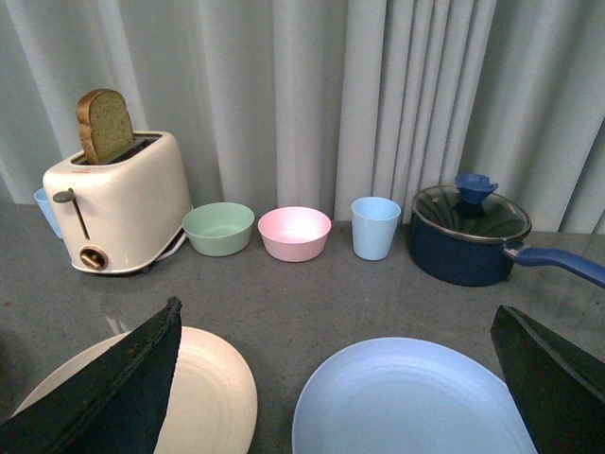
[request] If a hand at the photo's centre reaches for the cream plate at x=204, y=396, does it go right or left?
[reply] left
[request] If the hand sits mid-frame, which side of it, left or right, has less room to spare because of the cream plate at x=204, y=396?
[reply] left
